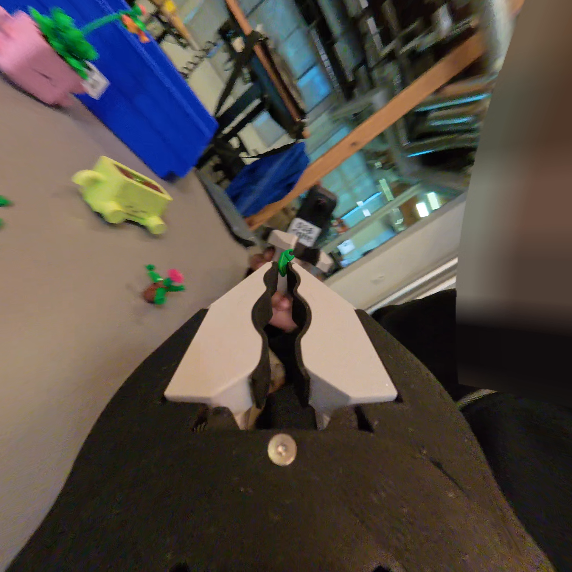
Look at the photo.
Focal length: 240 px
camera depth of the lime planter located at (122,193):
0.222 m
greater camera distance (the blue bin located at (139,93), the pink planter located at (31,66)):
the blue bin
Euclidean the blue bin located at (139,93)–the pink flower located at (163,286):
0.276 m
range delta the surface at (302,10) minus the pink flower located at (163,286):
4.362 m
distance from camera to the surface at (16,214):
0.166 m
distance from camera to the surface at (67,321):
0.156 m
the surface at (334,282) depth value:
3.201 m
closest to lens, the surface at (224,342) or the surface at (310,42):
the surface at (224,342)
